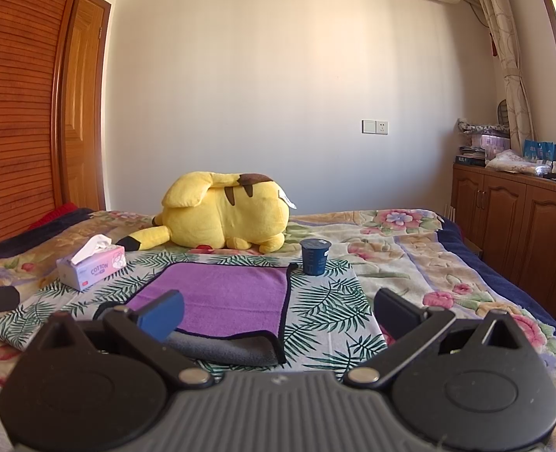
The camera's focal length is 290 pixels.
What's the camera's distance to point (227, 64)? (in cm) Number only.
163.8

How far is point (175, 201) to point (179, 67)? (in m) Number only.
1.382

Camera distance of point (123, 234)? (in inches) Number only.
35.4

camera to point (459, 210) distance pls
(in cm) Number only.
162.1

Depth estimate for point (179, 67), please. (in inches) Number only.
65.2

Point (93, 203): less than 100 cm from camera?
No

